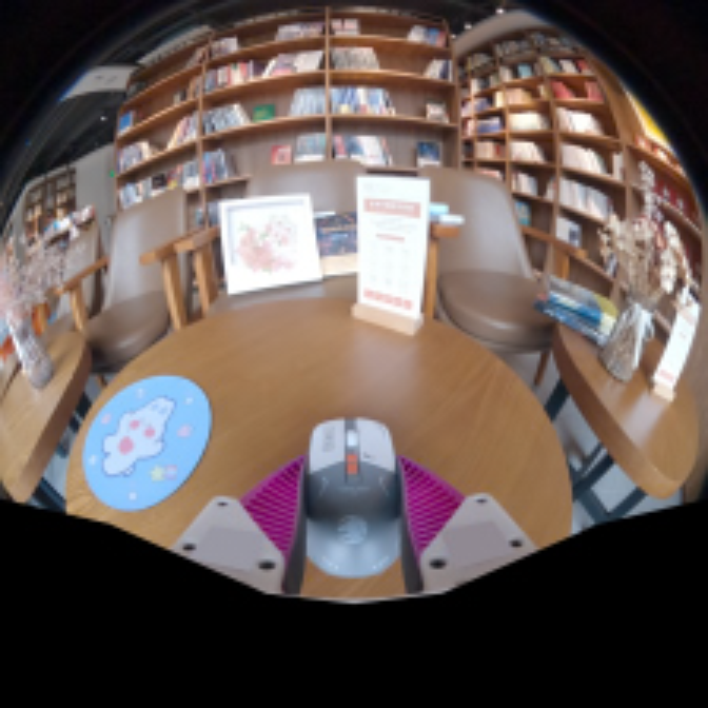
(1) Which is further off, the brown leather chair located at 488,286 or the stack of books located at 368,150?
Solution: stack of books
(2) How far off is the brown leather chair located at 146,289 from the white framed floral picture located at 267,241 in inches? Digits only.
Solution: 23.7
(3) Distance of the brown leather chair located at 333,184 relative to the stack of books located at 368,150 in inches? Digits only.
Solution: 35.1
